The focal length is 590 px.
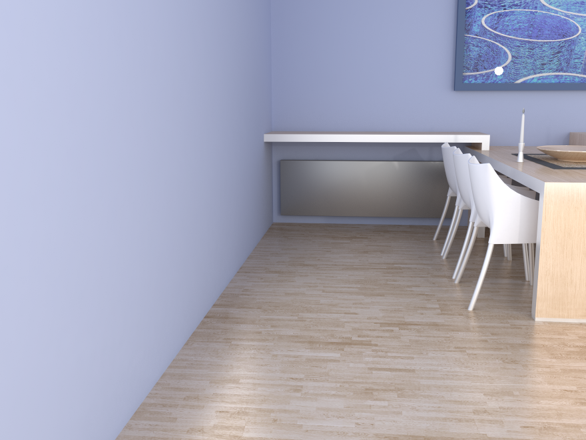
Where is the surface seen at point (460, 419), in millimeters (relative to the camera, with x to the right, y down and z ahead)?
(595, 708, 2105)

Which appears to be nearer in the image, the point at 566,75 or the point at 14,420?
the point at 14,420

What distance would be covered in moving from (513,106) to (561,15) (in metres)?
0.80

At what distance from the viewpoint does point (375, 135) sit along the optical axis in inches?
188

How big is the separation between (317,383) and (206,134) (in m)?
1.41

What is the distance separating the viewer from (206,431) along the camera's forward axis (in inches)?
80.8

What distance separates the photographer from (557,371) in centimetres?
247

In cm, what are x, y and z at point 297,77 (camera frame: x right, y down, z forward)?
(4, -127, 520)

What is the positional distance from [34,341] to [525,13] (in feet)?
15.3

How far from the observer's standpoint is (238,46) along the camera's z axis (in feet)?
12.5

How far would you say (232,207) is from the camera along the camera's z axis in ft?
12.2

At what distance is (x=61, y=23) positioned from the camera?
62.5 inches

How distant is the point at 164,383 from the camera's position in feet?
7.88

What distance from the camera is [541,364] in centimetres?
253

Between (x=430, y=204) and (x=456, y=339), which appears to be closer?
(x=456, y=339)

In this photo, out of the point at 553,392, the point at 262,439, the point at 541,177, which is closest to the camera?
the point at 262,439

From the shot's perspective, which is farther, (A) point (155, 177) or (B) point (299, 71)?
(B) point (299, 71)

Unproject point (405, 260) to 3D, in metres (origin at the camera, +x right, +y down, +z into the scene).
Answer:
(0.80, 0.28, 4.18)

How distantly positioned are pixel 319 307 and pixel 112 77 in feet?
5.89

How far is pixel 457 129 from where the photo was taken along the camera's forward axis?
16.8ft

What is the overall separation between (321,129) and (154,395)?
341 centimetres

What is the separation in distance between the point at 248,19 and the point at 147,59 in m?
2.07

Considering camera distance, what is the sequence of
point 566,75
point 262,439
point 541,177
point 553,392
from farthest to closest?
1. point 566,75
2. point 541,177
3. point 553,392
4. point 262,439
